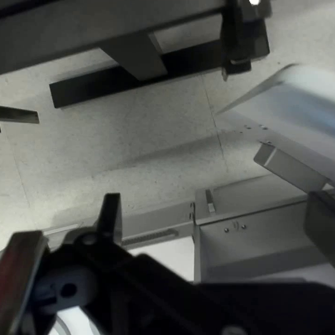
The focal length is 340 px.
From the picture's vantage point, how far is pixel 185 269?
576 millimetres

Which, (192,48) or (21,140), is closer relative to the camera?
(192,48)

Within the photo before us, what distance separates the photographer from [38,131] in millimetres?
1036

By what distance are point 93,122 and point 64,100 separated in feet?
0.351

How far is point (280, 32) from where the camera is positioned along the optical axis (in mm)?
945

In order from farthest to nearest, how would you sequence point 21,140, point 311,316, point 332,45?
1. point 21,140
2. point 332,45
3. point 311,316

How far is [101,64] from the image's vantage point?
39.50 inches

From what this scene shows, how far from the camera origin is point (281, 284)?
97mm

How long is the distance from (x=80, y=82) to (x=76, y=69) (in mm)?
44

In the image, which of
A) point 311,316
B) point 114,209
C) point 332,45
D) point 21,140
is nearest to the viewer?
point 311,316

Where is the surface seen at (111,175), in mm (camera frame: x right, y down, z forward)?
(-170, 23, 1035)

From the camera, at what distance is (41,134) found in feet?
3.401

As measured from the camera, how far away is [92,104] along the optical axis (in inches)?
40.03

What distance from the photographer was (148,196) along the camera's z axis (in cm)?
103.5

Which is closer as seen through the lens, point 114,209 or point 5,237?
point 114,209

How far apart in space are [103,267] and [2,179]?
1.086m

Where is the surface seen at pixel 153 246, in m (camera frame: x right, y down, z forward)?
(-0.024, 0.134, 0.576)

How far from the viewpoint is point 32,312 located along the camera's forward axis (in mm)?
89

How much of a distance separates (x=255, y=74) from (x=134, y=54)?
455 mm

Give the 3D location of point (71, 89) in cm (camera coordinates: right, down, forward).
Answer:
(-28.5, -23.0, 100.3)

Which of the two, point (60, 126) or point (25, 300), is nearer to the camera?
point (25, 300)

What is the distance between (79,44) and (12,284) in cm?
20.6

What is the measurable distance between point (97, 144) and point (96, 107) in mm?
109
